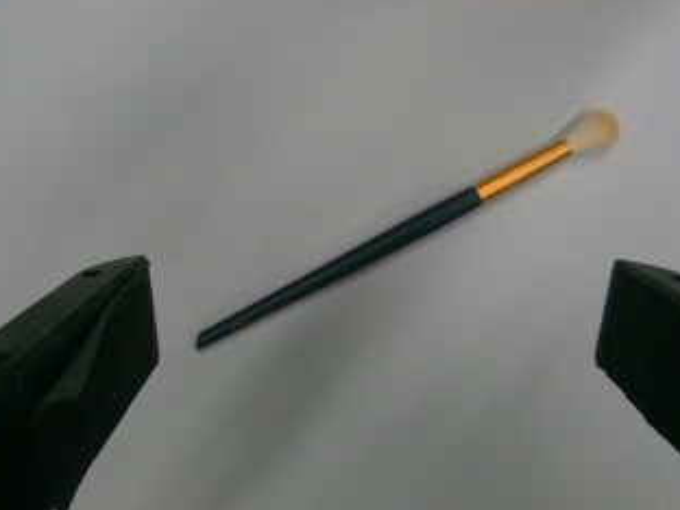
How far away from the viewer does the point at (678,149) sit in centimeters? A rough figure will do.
17 centimetres.

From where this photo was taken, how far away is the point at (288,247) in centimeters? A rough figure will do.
17 centimetres.

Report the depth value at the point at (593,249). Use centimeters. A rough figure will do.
17 centimetres.

